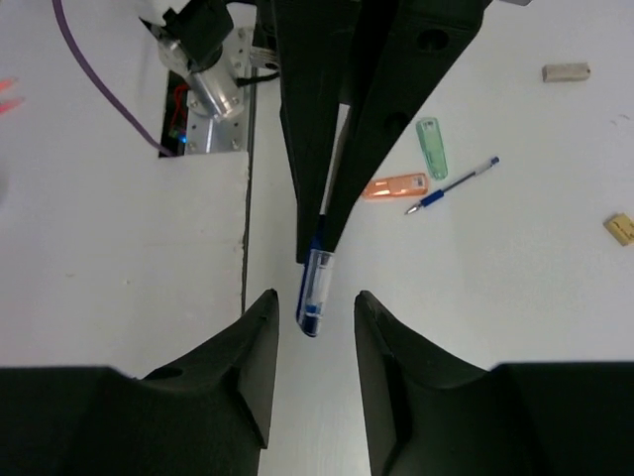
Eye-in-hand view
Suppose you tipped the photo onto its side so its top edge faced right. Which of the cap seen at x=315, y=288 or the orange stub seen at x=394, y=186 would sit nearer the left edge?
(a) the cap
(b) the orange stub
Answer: (a) the cap
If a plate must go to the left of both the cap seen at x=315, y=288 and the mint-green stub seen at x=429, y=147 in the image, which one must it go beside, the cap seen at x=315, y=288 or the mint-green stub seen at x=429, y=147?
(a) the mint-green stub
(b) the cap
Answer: (b) the cap
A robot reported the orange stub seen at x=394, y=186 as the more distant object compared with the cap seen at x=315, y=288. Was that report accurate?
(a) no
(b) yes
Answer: (b) yes
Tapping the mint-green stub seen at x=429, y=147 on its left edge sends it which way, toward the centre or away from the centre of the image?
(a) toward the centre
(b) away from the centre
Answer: (b) away from the centre
